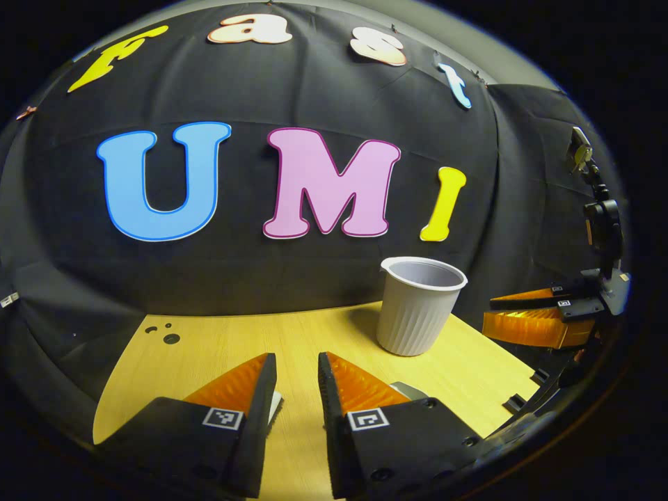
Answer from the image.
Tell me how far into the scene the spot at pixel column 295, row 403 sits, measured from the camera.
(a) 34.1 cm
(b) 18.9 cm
(a) 34.1 cm
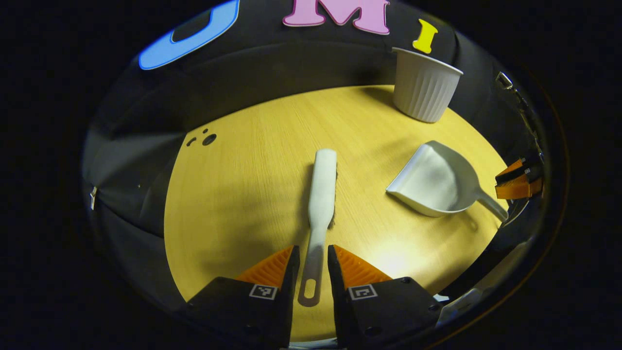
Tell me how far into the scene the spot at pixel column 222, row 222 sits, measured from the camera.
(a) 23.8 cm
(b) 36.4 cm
(a) 23.8 cm
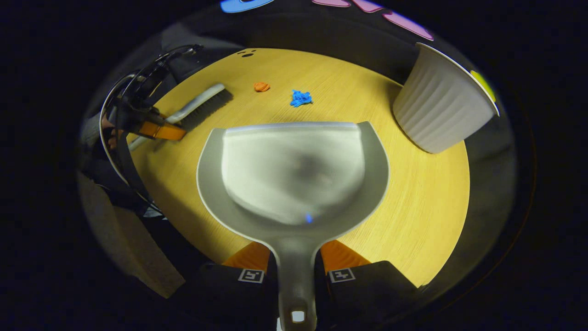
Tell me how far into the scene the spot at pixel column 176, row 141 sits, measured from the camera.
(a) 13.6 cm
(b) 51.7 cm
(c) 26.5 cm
(c) 26.5 cm
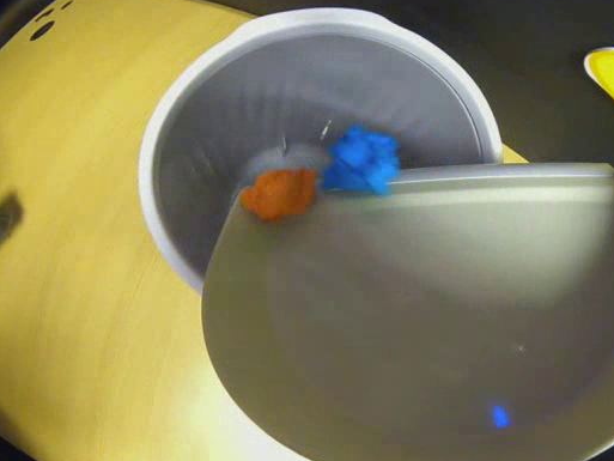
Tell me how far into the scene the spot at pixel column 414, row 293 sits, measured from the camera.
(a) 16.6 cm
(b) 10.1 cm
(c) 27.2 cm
(a) 16.6 cm
